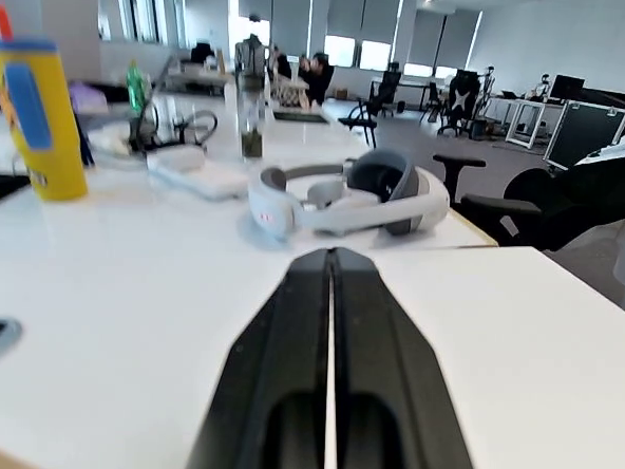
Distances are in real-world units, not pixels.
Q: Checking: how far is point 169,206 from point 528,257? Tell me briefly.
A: Estimated: 560mm.
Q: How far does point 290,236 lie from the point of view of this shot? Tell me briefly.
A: Approximately 473mm.
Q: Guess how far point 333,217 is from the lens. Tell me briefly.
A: Maybe 419mm.
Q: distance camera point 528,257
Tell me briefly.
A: About 447mm from the camera.
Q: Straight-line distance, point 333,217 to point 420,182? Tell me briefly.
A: Around 154mm, point to point.
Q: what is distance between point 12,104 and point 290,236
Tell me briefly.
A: Just about 414mm.
